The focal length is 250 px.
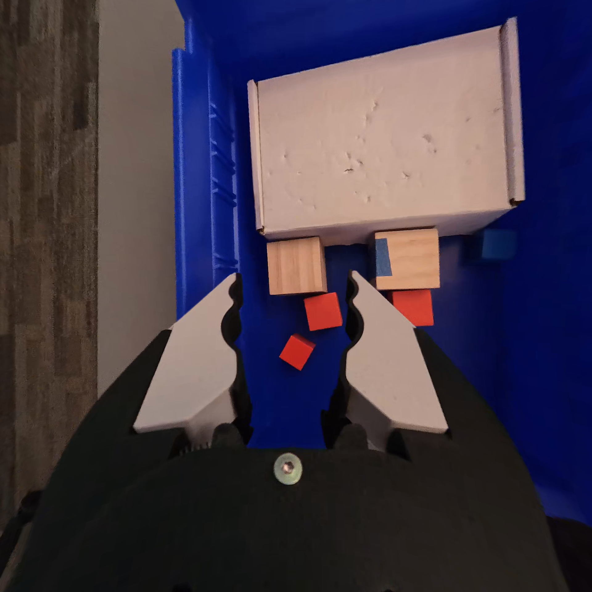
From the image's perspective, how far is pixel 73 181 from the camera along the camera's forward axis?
1201 millimetres

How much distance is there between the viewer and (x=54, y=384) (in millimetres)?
1214

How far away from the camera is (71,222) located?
1199 mm

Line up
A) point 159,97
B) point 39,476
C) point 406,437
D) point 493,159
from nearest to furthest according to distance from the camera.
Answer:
point 406,437, point 493,159, point 159,97, point 39,476

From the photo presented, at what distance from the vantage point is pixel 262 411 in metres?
0.21

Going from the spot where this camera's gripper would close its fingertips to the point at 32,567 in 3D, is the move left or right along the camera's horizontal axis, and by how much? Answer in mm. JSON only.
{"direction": "left", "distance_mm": 44}

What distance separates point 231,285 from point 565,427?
0.655 feet

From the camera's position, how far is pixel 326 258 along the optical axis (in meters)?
0.21

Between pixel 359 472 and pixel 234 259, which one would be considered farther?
pixel 234 259

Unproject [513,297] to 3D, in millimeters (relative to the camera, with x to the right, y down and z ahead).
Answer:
(152, 1, 173)

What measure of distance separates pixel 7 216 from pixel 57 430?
112.1 centimetres

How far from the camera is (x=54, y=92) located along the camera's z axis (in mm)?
1238

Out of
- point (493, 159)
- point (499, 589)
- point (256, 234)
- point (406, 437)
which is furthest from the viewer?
point (256, 234)

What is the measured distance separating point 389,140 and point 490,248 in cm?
10.0

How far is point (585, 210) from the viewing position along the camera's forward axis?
12.5 centimetres

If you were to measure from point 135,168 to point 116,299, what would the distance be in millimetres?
136

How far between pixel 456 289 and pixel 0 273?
2009 mm

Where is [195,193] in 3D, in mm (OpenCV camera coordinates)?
(-56, -57, 139)

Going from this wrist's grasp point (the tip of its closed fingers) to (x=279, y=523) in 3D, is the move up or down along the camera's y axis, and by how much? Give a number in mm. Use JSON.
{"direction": "down", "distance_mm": 54}

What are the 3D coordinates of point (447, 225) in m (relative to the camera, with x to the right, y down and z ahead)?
(0.101, -0.047, 0.164)

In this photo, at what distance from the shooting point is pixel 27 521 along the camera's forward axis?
3.837 ft

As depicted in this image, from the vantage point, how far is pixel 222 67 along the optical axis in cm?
16.7

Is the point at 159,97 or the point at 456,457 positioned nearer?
the point at 456,457

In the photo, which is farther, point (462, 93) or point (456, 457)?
point (462, 93)

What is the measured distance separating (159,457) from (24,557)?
2.3 cm

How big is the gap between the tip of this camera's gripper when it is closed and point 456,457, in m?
0.12

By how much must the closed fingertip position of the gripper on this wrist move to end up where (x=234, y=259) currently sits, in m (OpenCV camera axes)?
(-0.043, -0.012, 0.022)
